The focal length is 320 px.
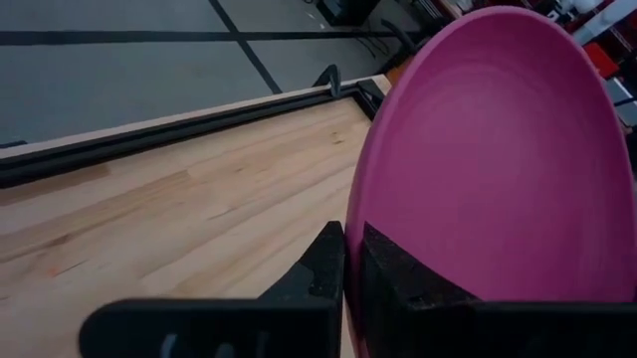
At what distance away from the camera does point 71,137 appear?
12.97 inches

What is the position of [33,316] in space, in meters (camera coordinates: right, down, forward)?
(-0.233, 0.109, 0.260)

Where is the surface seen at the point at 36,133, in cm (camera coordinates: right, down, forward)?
(-96.8, -16.6, 108.6)

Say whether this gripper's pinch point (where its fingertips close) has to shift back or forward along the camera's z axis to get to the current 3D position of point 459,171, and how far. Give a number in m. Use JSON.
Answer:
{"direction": "forward", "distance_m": 0.042}

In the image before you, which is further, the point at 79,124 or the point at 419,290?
the point at 79,124

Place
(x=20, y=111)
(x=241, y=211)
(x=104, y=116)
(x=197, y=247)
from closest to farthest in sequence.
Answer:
(x=197, y=247) → (x=241, y=211) → (x=20, y=111) → (x=104, y=116)

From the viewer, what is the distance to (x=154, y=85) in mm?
1450

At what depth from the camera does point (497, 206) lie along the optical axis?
0.164 metres

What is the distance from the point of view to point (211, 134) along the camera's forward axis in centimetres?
44.4

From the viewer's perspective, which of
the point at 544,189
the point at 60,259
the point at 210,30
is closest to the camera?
the point at 544,189

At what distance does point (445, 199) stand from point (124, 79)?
159.8cm

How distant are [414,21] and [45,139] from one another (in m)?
3.356

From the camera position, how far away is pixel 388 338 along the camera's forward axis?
0.066 metres

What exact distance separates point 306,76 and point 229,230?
1920mm

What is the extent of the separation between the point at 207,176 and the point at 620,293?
39.4cm

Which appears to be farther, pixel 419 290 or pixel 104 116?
pixel 104 116

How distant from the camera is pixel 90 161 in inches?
13.18

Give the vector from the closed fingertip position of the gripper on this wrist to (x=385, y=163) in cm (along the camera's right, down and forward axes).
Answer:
(1.5, -2.6, 1.6)

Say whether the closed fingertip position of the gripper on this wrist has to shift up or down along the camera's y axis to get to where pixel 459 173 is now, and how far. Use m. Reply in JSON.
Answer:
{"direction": "up", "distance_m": 0.023}

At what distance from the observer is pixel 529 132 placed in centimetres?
17.1

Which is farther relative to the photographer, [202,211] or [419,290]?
[202,211]

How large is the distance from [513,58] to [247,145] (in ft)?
1.221

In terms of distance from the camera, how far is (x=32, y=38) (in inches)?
49.34

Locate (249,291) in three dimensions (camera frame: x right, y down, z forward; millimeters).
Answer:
(-81, 125, 367)

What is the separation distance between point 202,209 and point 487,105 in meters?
0.326

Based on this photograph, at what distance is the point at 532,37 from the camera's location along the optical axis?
153mm

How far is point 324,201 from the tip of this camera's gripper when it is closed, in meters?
0.390
